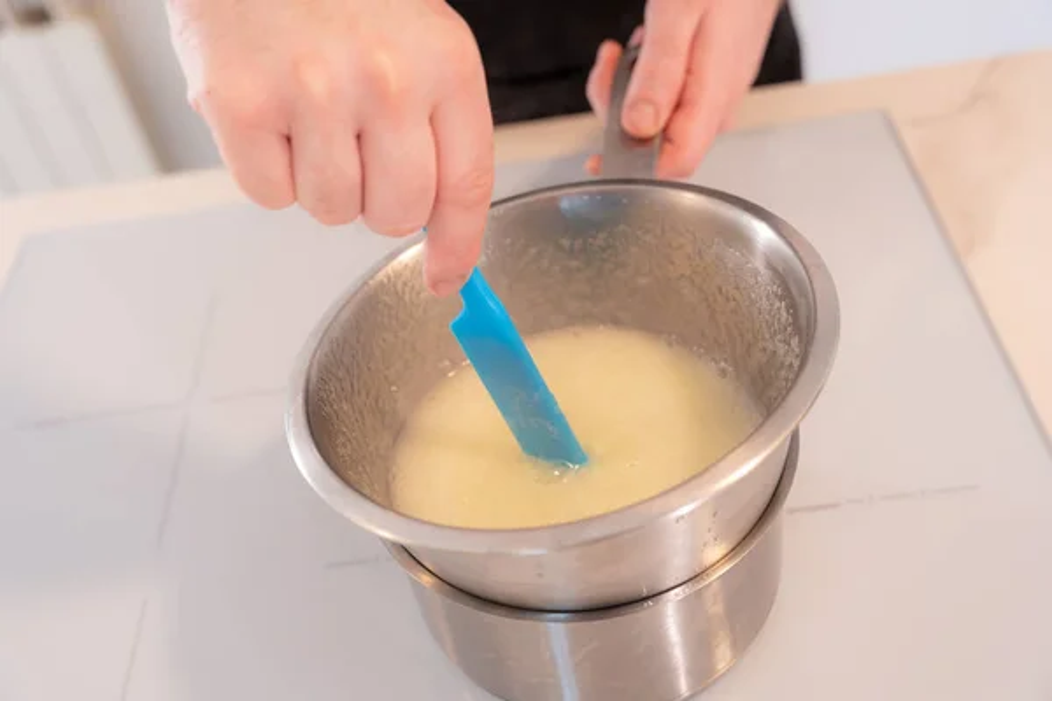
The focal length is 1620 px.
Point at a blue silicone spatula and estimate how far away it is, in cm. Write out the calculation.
Pixel: (512, 375)
Edge pixels: (462, 288), (563, 463)
Apparent span = √((563 - 462)² + (463 - 288)²) = 202 px
True span ≈ 6.8 cm
Depth = focal length × true span / apparent span = 1620 × 6.8 / 202 = 54.5 cm
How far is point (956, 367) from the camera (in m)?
0.615
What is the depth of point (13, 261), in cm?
78.6
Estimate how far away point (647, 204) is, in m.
0.568
